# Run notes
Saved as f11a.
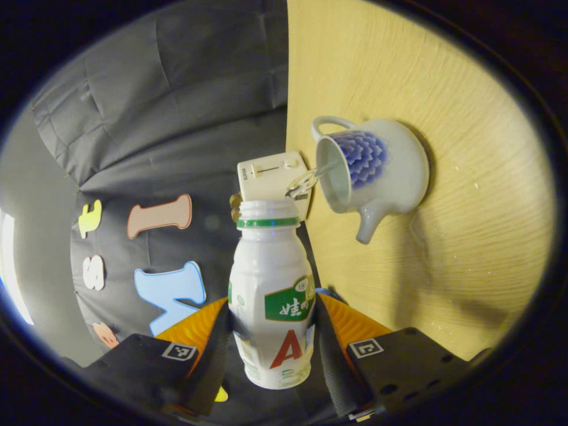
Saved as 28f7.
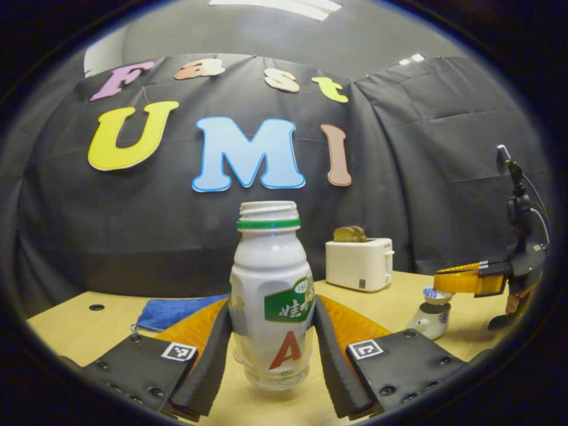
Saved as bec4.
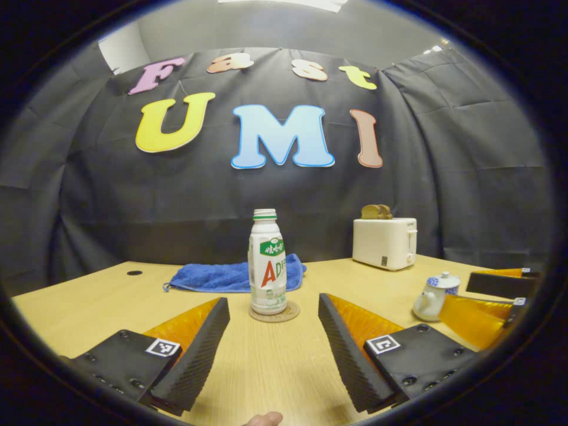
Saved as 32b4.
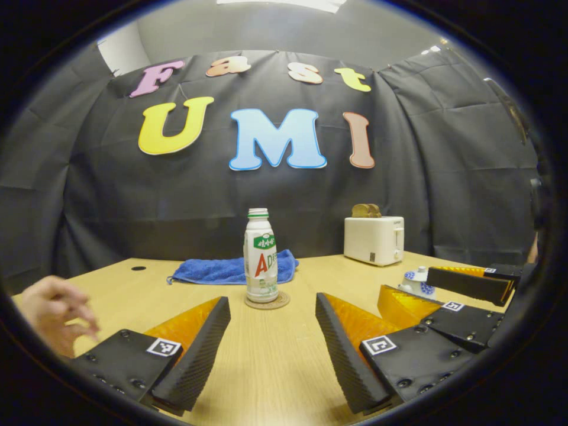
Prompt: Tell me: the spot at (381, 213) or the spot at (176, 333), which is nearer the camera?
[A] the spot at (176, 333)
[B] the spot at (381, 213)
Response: A

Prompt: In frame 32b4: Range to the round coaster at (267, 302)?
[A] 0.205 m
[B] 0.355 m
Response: B

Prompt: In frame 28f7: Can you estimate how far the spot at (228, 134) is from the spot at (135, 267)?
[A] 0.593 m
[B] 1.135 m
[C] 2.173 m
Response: A

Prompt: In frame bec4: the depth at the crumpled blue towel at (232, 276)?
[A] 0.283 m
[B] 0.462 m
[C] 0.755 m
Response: B

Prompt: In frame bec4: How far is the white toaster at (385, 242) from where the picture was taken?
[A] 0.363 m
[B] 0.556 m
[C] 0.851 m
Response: B

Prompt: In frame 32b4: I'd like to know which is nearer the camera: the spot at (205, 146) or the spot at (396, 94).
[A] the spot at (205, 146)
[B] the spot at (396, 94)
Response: A

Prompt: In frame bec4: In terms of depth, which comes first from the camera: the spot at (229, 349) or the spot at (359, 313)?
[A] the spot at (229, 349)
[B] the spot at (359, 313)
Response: B

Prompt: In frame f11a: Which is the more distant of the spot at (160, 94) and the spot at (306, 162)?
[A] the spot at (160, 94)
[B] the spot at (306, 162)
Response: A

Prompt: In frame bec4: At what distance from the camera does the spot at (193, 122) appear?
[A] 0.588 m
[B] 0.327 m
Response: A

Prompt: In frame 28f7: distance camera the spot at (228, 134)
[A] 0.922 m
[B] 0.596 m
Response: B

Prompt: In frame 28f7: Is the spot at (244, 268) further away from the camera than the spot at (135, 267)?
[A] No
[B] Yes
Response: A

